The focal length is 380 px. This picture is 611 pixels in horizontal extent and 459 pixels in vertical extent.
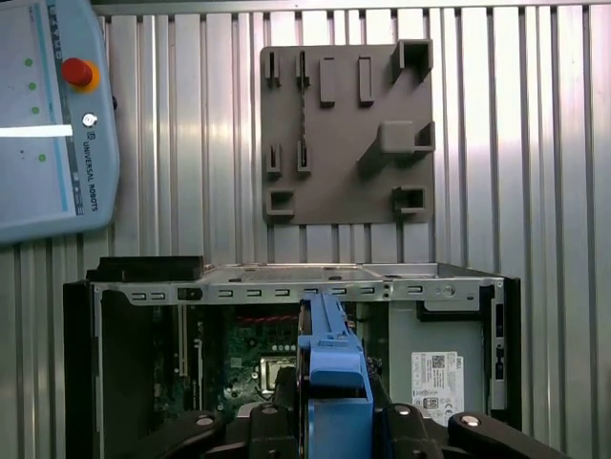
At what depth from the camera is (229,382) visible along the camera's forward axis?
1.469 feet

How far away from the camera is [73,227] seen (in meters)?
0.428

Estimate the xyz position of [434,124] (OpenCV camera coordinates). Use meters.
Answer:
(0.144, -0.122, 0.421)

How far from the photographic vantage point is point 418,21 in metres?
0.466

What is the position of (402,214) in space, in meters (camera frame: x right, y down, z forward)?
(0.112, -0.022, 0.438)

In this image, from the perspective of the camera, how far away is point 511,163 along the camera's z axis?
18.26 inches

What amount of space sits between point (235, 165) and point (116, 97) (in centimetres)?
17.2

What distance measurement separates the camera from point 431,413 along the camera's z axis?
1.008ft

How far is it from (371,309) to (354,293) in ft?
0.413

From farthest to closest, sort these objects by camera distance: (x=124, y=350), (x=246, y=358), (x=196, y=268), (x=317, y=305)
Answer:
(x=246, y=358) > (x=124, y=350) > (x=196, y=268) > (x=317, y=305)

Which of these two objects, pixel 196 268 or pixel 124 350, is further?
pixel 124 350

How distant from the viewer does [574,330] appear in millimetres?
462

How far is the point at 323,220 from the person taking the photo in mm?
459

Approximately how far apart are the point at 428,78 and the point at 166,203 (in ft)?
1.164

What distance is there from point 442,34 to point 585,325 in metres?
0.401

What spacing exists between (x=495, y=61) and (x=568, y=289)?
11.66 inches

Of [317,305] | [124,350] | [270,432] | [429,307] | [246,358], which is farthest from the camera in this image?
[246,358]

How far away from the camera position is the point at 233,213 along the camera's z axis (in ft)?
1.519

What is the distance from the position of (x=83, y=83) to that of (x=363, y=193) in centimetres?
34.0

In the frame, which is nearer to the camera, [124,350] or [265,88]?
[124,350]

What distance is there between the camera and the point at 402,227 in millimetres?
465

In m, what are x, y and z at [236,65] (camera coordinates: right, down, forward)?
(-0.086, -0.208, 0.465)

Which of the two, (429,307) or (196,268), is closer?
(429,307)
